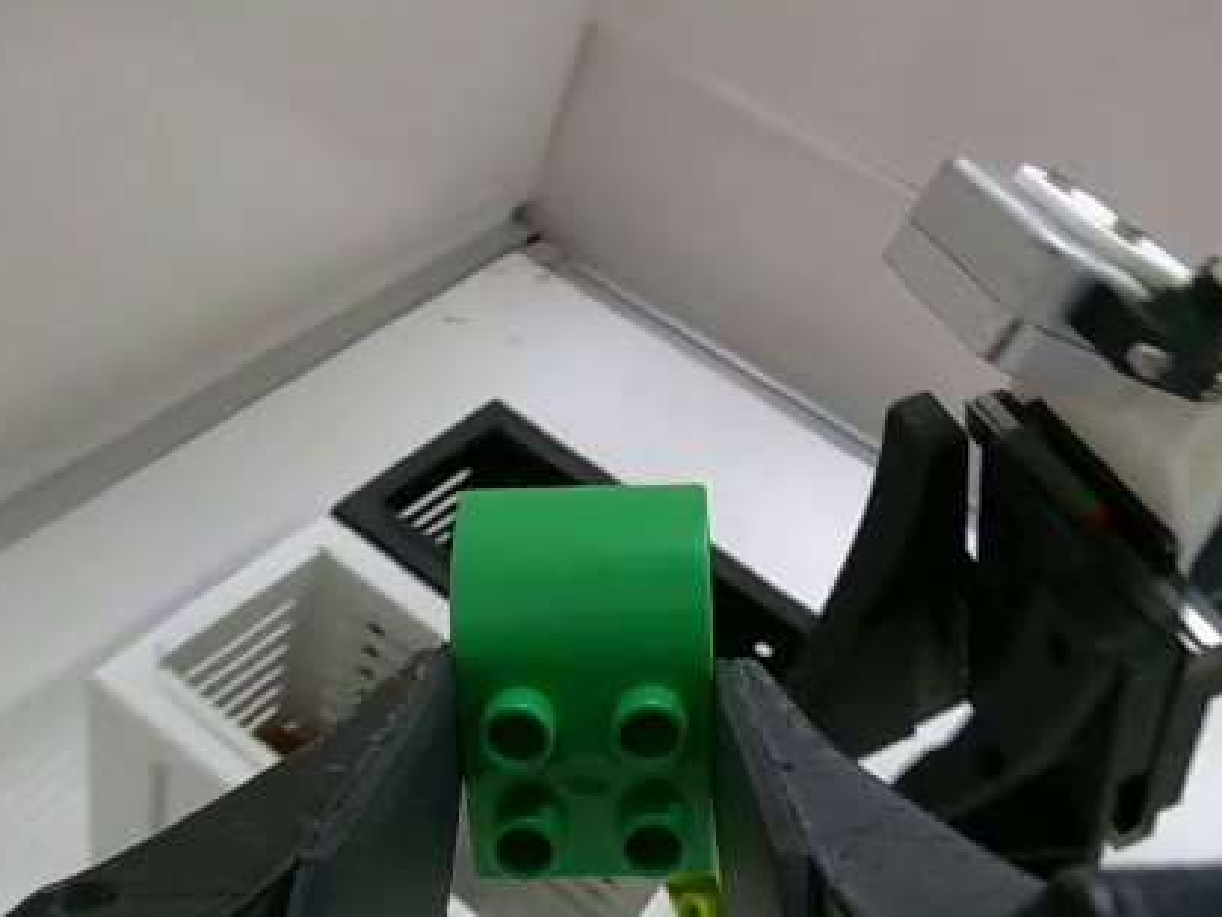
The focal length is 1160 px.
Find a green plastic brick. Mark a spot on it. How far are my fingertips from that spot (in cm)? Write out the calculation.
Where the fingertips would meet: pixel (584, 681), depth ≈ 14.9 cm
Green plastic brick: pixel (578, 584), depth ≈ 13.8 cm
Ahead = object depth − fingertip depth = 13.8 − 14.9 = -1.1 cm
Right of the fingertips ≈ 0.0 cm
Down from the fingertips ≈ -1.3 cm
Total distance = √(ahead² + right² + down²) = √((-1.1)² + 0.0² + (-1.3)²) = 1.7 cm
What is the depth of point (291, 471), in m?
0.620
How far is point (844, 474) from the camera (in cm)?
78.4
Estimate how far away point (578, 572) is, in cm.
13.8
